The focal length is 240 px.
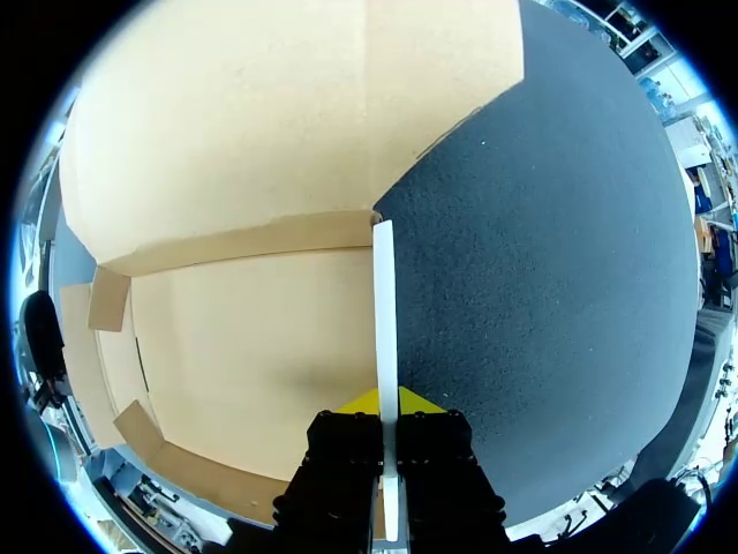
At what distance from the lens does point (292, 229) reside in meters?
0.10

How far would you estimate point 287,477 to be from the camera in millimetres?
111

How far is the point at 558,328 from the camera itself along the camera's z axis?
0.11 metres

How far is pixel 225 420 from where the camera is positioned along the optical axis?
0.355 ft

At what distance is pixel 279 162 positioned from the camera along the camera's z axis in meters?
0.10

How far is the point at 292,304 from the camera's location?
0.10 meters

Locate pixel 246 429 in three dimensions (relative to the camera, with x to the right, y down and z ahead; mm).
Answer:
(-82, 78, 108)

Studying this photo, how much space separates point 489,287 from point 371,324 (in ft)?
0.19

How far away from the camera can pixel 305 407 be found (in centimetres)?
10.7

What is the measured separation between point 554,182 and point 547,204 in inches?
0.69

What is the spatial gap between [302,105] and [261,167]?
4.4cm

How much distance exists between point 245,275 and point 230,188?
2.00 inches

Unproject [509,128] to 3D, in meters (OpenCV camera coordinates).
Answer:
(0.071, -0.097, 0.102)

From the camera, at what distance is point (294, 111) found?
0.10 m

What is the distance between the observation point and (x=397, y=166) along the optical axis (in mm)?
103

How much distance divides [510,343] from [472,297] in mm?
32

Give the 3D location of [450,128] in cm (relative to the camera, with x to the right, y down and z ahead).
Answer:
(3.3, -8.8, 10.2)

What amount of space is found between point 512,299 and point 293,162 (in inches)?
5.07
